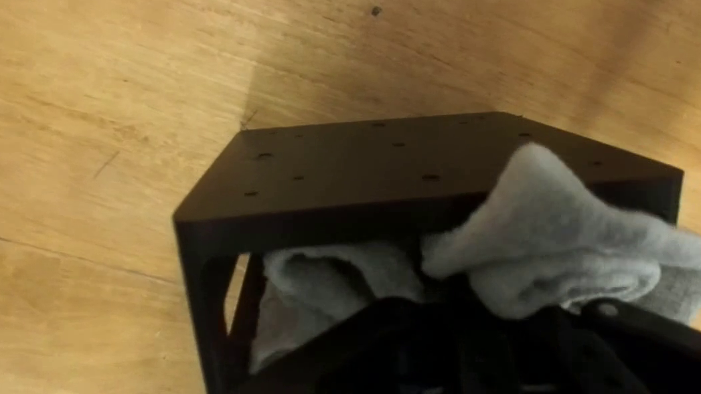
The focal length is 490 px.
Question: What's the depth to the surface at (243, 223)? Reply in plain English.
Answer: Depth: 11.8 cm.

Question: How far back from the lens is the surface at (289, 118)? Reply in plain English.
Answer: It's 24.7 cm away.

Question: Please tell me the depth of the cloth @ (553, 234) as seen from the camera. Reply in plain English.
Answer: Roughly 10.5 cm.

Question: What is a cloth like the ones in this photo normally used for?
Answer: Wiping or drying things

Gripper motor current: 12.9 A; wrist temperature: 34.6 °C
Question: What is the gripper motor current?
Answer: 12.9 A

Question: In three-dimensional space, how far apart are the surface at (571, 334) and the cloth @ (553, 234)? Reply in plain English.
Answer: Somewhere around 2.1 cm.

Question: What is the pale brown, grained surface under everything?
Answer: A wooden surface

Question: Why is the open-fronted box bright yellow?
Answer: It isn't yellow; it's black.

